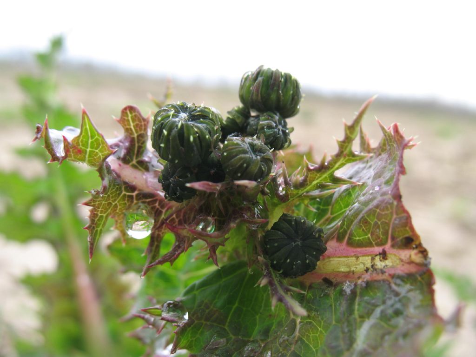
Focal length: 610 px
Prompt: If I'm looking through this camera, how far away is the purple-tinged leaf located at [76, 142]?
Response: 3.3 in

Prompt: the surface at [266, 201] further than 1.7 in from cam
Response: yep

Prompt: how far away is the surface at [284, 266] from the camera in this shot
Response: 3.2 in

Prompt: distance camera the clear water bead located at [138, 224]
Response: 3.5 in

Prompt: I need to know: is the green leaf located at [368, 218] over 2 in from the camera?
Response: yep

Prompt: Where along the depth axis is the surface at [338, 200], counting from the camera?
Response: 3.6 in

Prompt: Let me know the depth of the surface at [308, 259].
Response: 3.2 in

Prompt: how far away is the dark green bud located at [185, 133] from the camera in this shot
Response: 3.0 in

